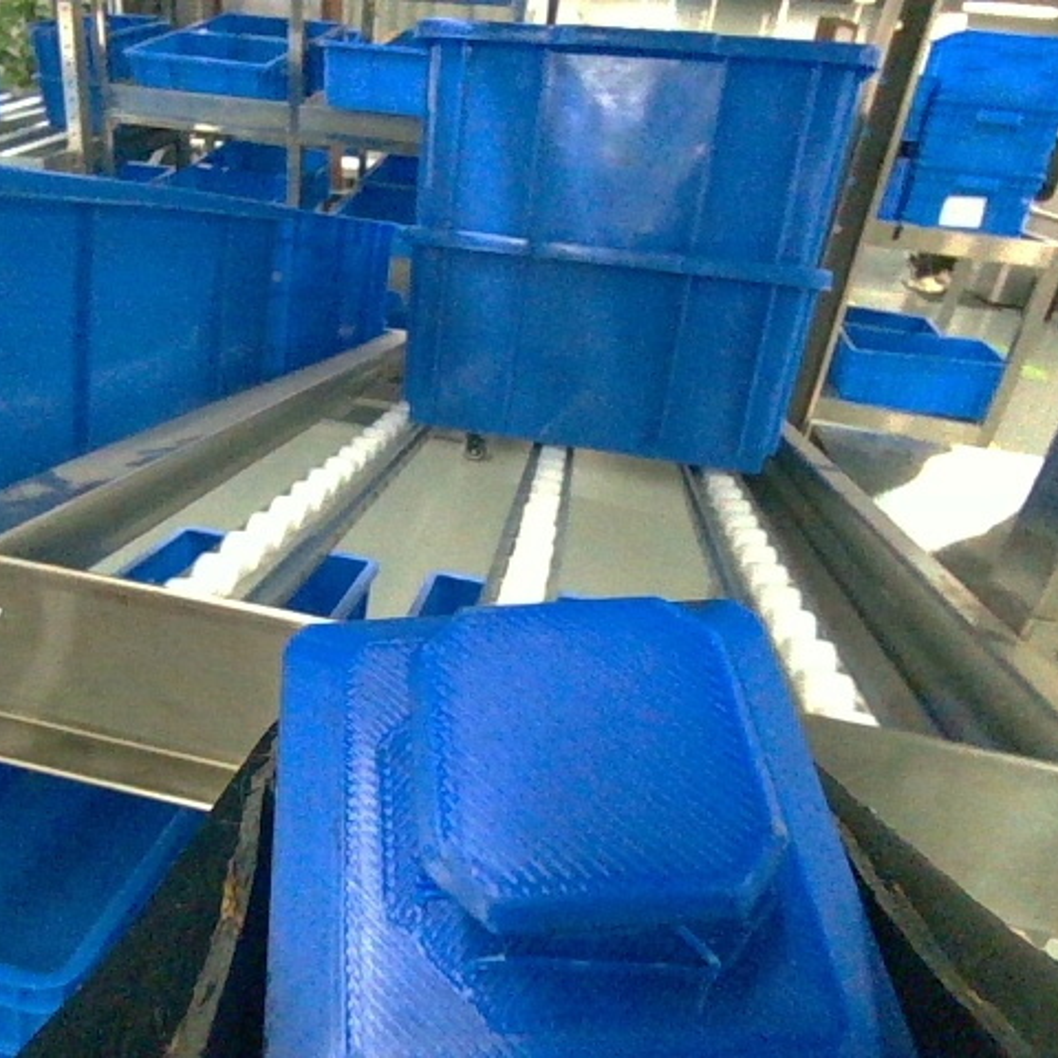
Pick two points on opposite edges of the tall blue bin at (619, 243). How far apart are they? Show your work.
Physical size: about 32.4 cm
Opposite edges: (416, 229), (816, 258)
Size in pixels = sqrt((816 - 416)^2 + (258 - 229)^2) = 401 px
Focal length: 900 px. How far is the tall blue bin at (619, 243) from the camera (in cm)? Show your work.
Depth = focal length * physical size / size in pixels = 900 * 32.4 / 401 = 72.7 cm
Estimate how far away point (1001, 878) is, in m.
0.330
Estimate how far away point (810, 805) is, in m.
0.071
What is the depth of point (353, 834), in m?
0.069
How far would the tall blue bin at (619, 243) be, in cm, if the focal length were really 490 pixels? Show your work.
Depth = focal length * physical size / size in pixels = 490 * 32.4 / 401 = 39.6 cm
